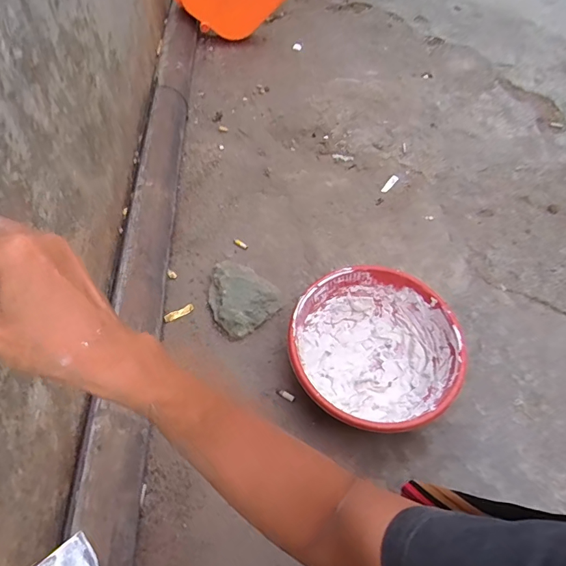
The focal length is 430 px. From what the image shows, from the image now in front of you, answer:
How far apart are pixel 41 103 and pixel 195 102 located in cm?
64.5

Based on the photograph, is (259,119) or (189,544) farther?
(259,119)

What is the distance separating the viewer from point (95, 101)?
0.67 m

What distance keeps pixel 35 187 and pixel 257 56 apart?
3.150 feet

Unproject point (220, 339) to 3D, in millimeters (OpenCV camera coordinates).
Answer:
(-108, 98, 744)

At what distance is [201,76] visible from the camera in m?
1.17

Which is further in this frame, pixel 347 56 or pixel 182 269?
pixel 347 56

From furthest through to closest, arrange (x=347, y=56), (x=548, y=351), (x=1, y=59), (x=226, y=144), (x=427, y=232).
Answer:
(x=347, y=56), (x=226, y=144), (x=427, y=232), (x=548, y=351), (x=1, y=59)

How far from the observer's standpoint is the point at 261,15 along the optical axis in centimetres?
118.2

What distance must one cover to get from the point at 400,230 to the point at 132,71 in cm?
63.7

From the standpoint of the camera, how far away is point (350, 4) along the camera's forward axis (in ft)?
4.83

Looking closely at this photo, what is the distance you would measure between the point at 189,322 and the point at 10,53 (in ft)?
1.49

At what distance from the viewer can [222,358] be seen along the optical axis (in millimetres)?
729

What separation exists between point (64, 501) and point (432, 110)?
117.0cm

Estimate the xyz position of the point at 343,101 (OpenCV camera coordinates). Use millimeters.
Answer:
(161, -485, 1156)

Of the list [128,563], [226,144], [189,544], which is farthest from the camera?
[226,144]

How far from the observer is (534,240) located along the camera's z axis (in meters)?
0.89

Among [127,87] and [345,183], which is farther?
[345,183]

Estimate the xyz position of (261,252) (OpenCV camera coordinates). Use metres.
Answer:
(-0.043, -0.060, 0.857)

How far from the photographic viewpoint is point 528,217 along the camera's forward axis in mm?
932

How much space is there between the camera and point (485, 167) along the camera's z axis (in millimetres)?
998

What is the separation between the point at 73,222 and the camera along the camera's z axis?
58.0 centimetres

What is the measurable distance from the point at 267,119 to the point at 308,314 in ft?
2.01
